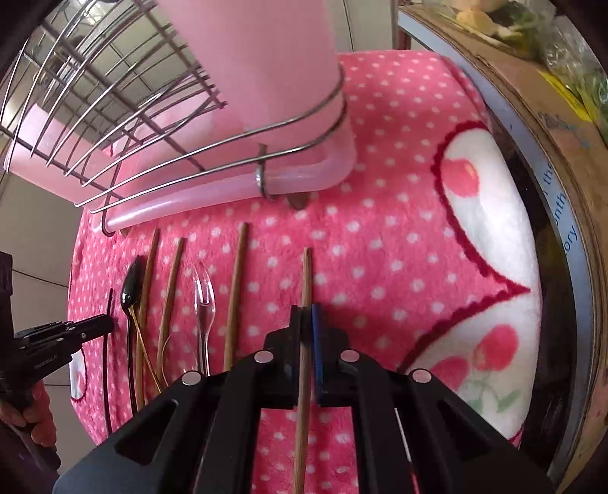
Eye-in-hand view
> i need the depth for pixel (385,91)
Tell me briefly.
Along the camera's viewing axis, pixel (385,91) is 15.5 cm out.
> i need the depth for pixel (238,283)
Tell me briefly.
Along the camera's viewing axis, pixel (238,283) is 14.4 cm out.
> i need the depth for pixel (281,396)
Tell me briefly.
Along the camera's viewing axis, pixel (281,396) is 6.7 cm out.
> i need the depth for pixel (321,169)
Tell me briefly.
Along the camera's viewing axis, pixel (321,169) is 11.7 cm out.
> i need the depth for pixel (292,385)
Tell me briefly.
Along the camera's viewing axis, pixel (292,385) is 7.1 cm out.
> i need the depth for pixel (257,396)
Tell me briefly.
Along the camera's viewing axis, pixel (257,396) is 6.3 cm out.
